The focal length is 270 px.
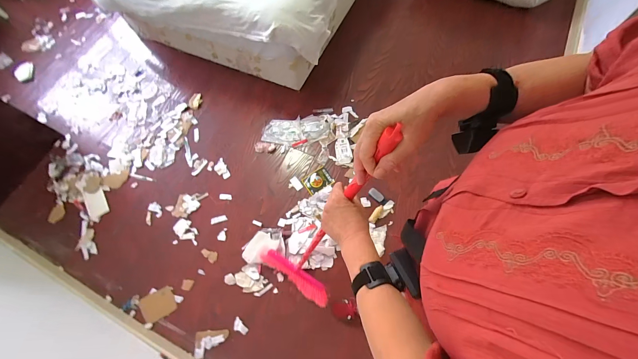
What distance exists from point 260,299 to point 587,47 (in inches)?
71.36

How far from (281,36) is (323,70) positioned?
463 mm

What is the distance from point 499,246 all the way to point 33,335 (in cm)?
140.7

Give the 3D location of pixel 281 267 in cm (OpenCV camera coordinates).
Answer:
(-15.1, 35.1, 109.0)

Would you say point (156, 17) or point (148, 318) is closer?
point (148, 318)

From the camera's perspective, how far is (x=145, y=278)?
1.187 m

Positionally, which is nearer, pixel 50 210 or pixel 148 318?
pixel 148 318

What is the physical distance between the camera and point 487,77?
1.056ft

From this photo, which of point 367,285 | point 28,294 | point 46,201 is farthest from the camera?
point 46,201

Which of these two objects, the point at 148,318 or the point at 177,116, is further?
the point at 177,116

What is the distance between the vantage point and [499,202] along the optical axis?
0.250m

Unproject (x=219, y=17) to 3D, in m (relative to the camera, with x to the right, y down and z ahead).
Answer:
(-0.433, -0.703, 1.189)

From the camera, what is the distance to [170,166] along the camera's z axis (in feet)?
4.505

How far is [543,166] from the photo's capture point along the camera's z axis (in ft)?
0.777

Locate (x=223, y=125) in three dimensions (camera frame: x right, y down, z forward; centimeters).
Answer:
(-51.3, -29.3, 147.6)

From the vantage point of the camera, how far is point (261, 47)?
1238mm

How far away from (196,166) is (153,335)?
74.7 cm

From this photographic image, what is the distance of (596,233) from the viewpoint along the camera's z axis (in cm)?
17.1

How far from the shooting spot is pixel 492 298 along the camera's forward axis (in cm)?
20.6

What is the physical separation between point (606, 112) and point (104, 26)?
8.492ft

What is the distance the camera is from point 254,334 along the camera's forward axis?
1.084 m

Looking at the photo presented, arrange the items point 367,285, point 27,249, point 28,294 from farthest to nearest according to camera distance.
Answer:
point 27,249
point 28,294
point 367,285

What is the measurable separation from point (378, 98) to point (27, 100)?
209.5 cm
